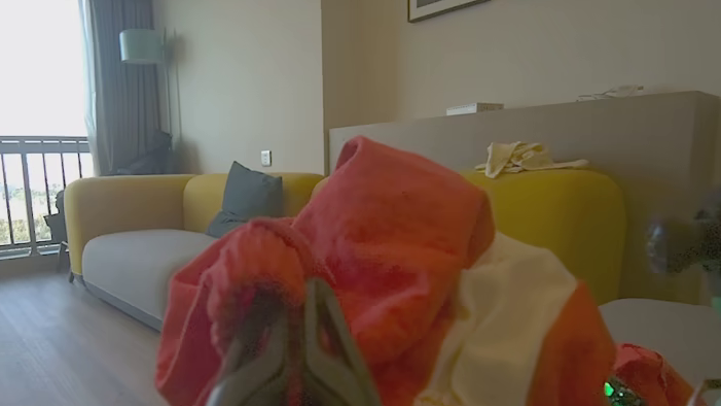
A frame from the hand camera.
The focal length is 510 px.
what is distance between the spot at pixel (541, 220) and the spot at pixel (308, 18)
Use meters.
=> 1.52
Tell me the depth offset from the spot at pixel (541, 220) to the spot at pixel (434, 68). Use meters.
=> 0.85
Please compute the straight-line distance between the spot at pixel (434, 68) and the spot at pixel (530, 1). Use meters.
=> 0.44
Let me know the depth of the spot at pixel (93, 199). Use meters.
=> 2.48
